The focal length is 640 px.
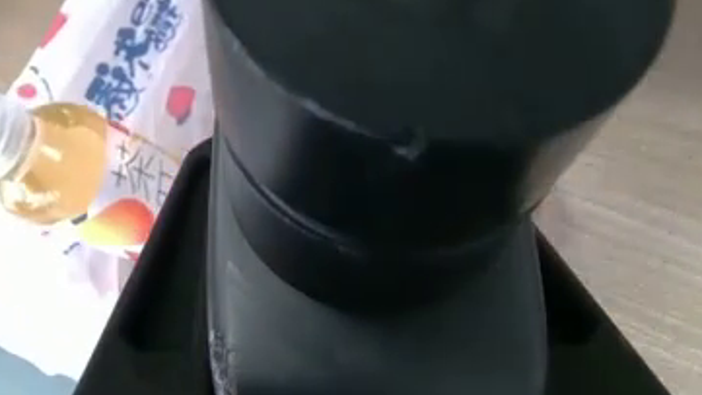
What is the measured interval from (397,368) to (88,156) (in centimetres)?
26.9

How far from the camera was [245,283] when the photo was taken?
0.233 feet

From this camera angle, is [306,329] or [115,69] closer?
[306,329]

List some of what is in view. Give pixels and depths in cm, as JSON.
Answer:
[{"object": "bag", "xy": [109, 55], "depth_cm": 40.0}]

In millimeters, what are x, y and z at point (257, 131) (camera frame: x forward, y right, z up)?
(52, -8, 5)

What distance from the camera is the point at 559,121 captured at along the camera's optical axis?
4.7 cm

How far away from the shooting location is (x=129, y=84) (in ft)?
1.400

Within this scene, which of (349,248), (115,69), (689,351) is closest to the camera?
(349,248)

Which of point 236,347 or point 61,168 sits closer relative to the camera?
point 236,347

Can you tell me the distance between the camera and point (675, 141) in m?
0.300

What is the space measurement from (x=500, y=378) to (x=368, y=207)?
32 millimetres

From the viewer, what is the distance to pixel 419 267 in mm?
62

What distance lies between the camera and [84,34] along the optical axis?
37.5 cm

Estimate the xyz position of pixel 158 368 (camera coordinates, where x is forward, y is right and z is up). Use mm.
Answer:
(78, -25, -22)

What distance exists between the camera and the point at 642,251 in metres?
0.288

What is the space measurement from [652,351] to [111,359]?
0.813ft

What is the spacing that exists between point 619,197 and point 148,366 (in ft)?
0.870

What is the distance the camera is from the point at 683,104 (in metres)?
0.306
